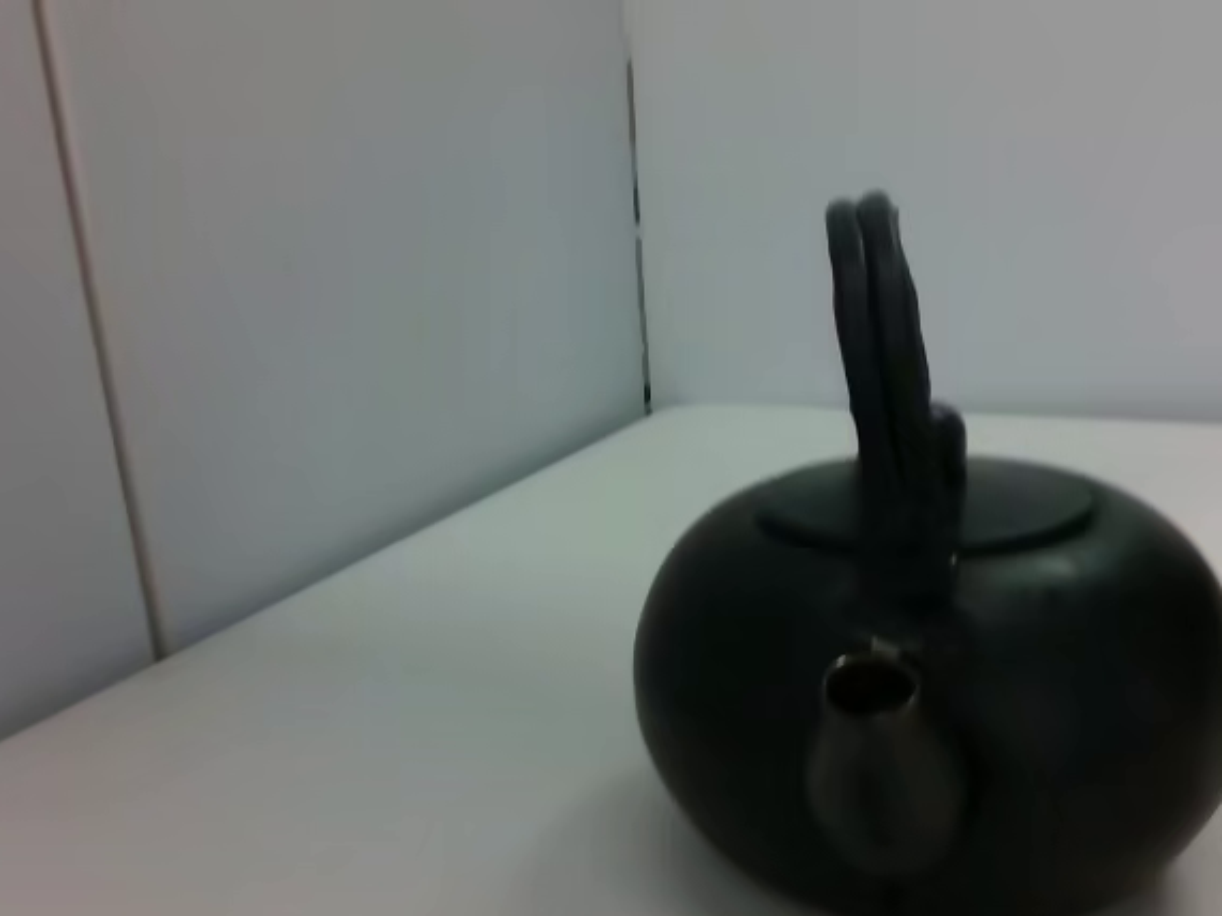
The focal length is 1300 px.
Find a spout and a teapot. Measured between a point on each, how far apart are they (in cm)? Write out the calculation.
Spout: pixel (887, 775), depth ≈ 21.4 cm
Teapot: pixel (867, 733), depth ≈ 20.6 cm
Offset in the image plane ≈ 1.0 cm
Depth offset = 21.4 - 20.6 = 0.8 cm
Total distance = √(offset in the image plane² + depth offset²) = √(1.0² + 0.8²) = 1.3 cm
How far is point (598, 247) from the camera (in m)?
0.72
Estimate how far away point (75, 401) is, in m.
0.44
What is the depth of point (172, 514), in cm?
47.7
